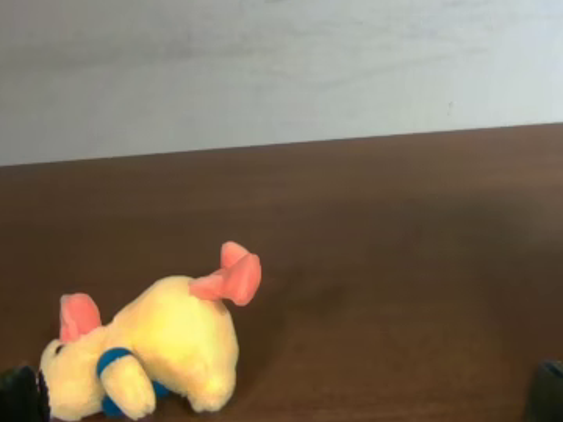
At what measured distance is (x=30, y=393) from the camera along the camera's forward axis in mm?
92

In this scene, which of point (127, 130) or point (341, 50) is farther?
point (127, 130)

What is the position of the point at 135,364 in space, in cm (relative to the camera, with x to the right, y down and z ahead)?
(-8.2, 8.6, 28.5)

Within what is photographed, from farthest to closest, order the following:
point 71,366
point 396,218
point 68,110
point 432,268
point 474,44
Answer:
point 68,110 → point 474,44 → point 396,218 → point 432,268 → point 71,366

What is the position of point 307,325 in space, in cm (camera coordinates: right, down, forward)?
(1.8, 7.9, 34.9)

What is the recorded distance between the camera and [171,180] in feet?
1.874

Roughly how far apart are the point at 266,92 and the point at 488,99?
25.8 cm

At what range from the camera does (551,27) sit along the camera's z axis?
1.772ft

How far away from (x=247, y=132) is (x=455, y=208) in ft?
0.897

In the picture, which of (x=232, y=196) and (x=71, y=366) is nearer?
(x=71, y=366)

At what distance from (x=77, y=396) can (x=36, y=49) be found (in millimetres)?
444

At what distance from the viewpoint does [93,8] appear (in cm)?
55.8

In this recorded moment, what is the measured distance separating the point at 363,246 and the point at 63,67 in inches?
16.27

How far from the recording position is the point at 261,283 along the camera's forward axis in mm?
394

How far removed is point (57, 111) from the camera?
62.0 centimetres

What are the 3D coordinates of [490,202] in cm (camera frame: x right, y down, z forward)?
(19.1, -0.8, 45.9)

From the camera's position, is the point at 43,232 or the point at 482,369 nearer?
the point at 482,369

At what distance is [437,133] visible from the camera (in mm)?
603

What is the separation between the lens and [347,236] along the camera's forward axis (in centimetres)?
43.7

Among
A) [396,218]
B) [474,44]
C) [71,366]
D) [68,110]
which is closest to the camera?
[71,366]

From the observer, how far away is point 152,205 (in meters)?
0.525

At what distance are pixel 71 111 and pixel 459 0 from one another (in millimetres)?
464

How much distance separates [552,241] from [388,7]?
29.9 cm
